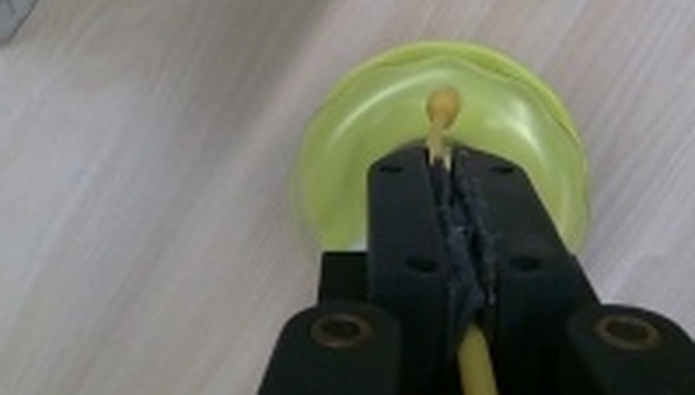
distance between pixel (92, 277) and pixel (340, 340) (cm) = 23.6
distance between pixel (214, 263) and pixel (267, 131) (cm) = 5.3
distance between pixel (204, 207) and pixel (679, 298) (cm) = 17.5
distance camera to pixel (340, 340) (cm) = 7.4
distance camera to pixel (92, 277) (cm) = 29.0
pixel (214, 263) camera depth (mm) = 284
